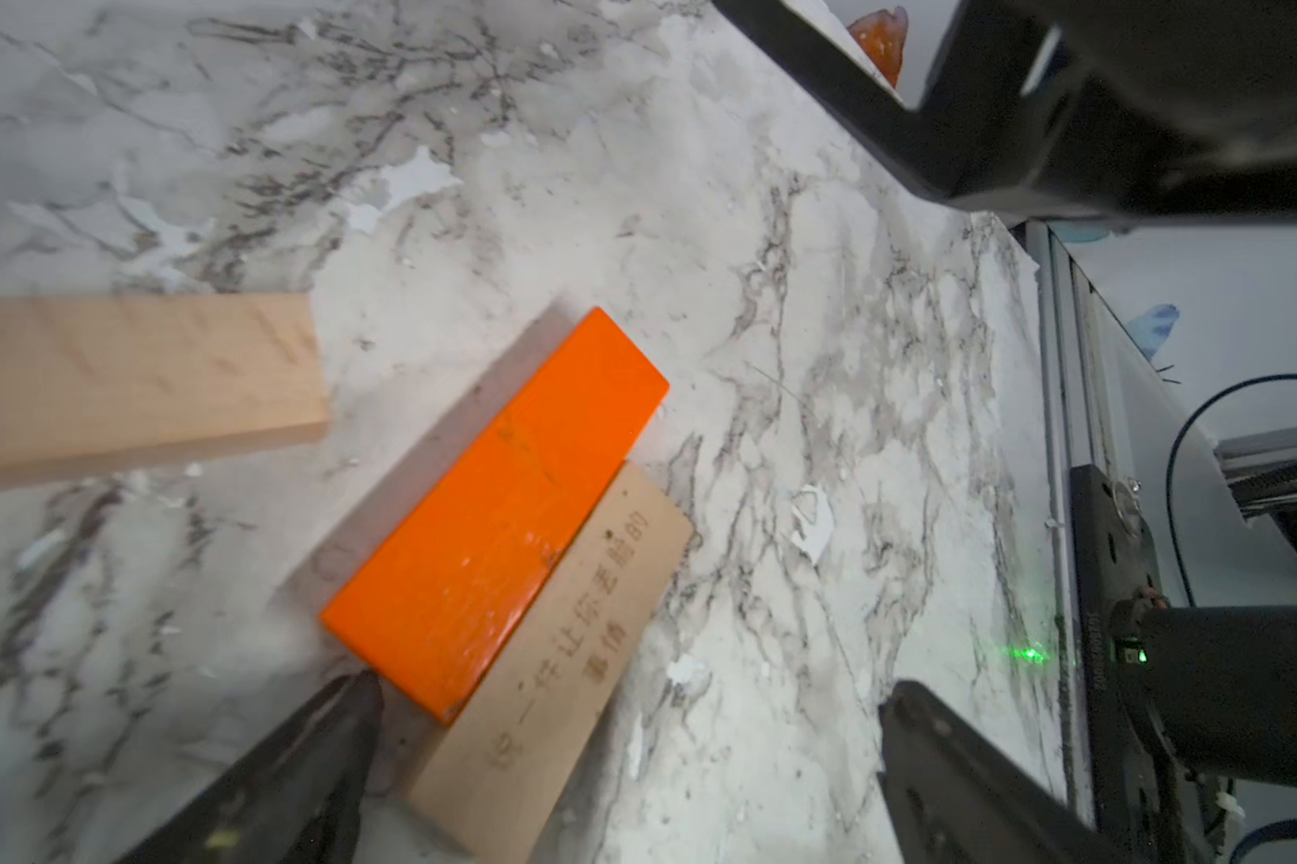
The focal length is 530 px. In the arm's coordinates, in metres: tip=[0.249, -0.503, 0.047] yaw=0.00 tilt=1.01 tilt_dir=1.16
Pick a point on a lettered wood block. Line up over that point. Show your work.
Lettered wood block: pixel (570, 679)
Where the gripper would land: (575, 694)
Error right in the picture: about -0.002 m
Error up in the picture: about 0.003 m
Picture right, in the arm's axes = (cos(yaw), sin(yaw)) = (cos(0.00), sin(0.00)) = (1.000, 0.000)
Picture up, in the arm's axes = (-sin(yaw), cos(yaw)) = (0.000, 1.000)
Move = error right * picture right + error up * picture up = -0.002 * (1.000, 0.000) + 0.003 * (0.000, 1.000) = (-0.002, 0.003) m
Goal = tip + move = (0.249, -0.503) + (-0.002, 0.003) = (0.247, -0.500) m
Distance to move = sqrt((-0.002)^2 + 0.003^2) = 0.004 m
Lined up to begin with (within 0.02 m)? 0.004 < 0.02, so yes
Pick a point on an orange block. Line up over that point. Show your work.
Orange block: pixel (503, 515)
Where the gripper would land: (575, 694)
Error right in the picture: about -0.019 m
Error up in the picture: about 0.032 m
Picture right, in the arm's axes = (cos(yaw), sin(yaw)) = (cos(0.00), sin(0.00)) = (1.000, 0.000)
Picture up, in the arm's axes = (-sin(yaw), cos(yaw)) = (0.000, 1.000)
Move = error right * picture right + error up * picture up = -0.019 * (1.000, 0.000) + 0.032 * (0.000, 1.000) = (-0.019, 0.032) m
Goal = tip + move = (0.249, -0.503) + (-0.019, 0.032) = (0.230, -0.471) m
Distance to move = sqrt((-0.019)^2 + 0.032^2) = 0.037 m
Lined up to begin with (within 0.02 m)? 0.037 >= 0.02, so no
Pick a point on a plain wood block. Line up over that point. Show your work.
Plain wood block: pixel (76, 382)
Where the gripper would land: (575, 694)
Error right in the picture: about -0.090 m
Error up in the picture: about 0.043 m
Picture right, in the arm's axes = (cos(yaw), sin(yaw)) = (cos(0.00), sin(0.00)) = (1.000, 0.000)
Picture up, in the arm's axes = (-sin(yaw), cos(yaw)) = (0.000, 1.000)
Move = error right * picture right + error up * picture up = -0.090 * (1.000, 0.000) + 0.043 * (0.000, 1.000) = (-0.090, 0.043) m
Goal = tip + move = (0.249, -0.503) + (-0.090, 0.043) = (0.159, -0.460) m
Distance to move = sqrt((-0.090)^2 + 0.043^2) = 0.100 m
Lined up to begin with (within 0.02 m)? 0.100 >= 0.02, so no
